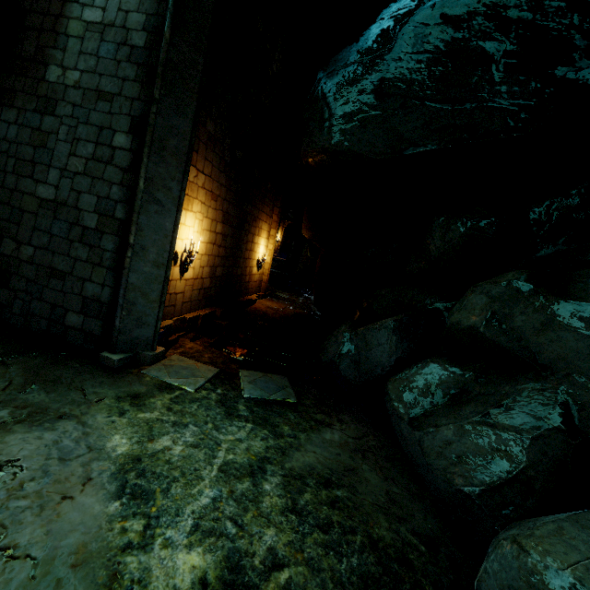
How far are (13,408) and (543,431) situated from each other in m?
6.65

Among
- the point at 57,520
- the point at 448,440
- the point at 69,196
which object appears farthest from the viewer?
the point at 69,196

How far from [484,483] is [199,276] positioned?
7.42 metres

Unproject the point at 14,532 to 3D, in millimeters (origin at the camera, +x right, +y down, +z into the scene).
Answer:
(-2316, 1958, 2434)

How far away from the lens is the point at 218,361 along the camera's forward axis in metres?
6.96

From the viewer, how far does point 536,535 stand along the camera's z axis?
264 centimetres

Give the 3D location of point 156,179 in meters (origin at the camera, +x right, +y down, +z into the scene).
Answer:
(-2.54, -2.12, 5.41)

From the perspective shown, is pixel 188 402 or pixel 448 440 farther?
pixel 188 402

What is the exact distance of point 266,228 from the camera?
44.6 ft

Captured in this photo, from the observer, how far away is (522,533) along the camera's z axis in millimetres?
2686

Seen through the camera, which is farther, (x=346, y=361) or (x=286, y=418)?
(x=346, y=361)

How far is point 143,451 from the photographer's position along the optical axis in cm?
365

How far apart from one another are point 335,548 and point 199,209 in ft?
23.5

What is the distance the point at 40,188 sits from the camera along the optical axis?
600 centimetres

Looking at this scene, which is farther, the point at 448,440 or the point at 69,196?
the point at 69,196

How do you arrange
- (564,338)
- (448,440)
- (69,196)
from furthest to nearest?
(69,196) > (448,440) > (564,338)

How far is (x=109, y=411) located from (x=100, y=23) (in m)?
7.35

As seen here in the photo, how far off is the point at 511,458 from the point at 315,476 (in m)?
2.53

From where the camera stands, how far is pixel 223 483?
11.5ft

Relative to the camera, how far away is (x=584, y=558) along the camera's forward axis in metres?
2.39

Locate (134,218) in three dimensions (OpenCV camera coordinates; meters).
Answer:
(-2.89, -1.37, 5.30)

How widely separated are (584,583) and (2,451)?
5295 millimetres

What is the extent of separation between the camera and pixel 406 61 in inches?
223
